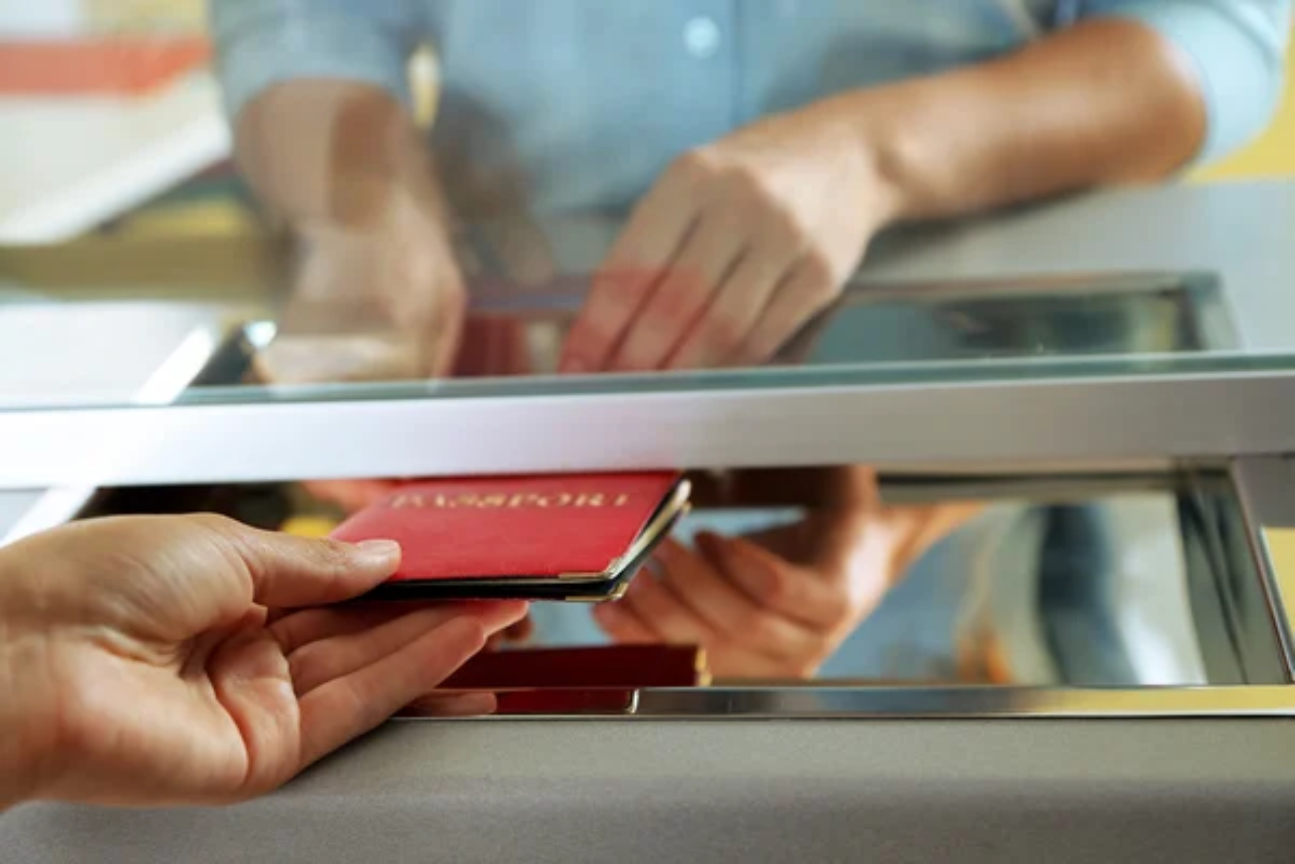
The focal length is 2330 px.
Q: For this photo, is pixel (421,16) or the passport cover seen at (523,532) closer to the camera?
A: The passport cover seen at (523,532).
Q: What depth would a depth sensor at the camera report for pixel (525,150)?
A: Approximately 901 mm.
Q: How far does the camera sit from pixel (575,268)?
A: Approximately 808 mm.
